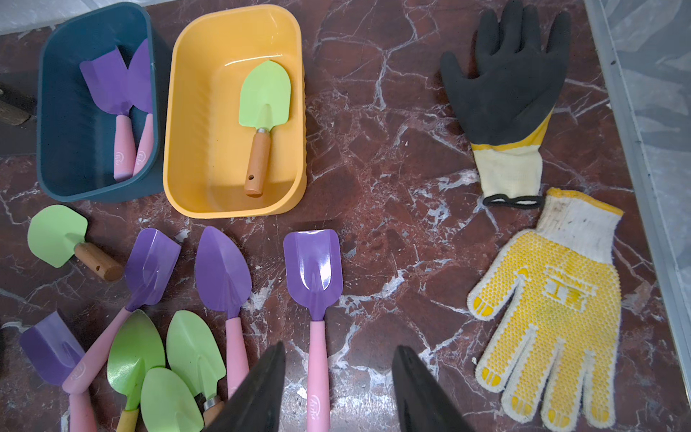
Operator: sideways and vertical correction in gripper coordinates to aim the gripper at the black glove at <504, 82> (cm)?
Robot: right 19.4 cm, up 9.3 cm
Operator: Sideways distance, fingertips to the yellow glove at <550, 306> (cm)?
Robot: right 23.1 cm
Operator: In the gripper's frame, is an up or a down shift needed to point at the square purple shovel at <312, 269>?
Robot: down
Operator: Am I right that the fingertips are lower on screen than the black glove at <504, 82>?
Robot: yes
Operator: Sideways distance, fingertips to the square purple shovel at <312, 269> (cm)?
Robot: left 3.2 cm
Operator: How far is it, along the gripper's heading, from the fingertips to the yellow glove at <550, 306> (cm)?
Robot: 13.6 cm
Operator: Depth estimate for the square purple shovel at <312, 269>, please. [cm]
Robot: 29.6 cm
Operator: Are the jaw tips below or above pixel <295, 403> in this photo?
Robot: above
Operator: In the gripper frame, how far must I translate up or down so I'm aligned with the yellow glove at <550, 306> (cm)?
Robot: down 11.2 cm
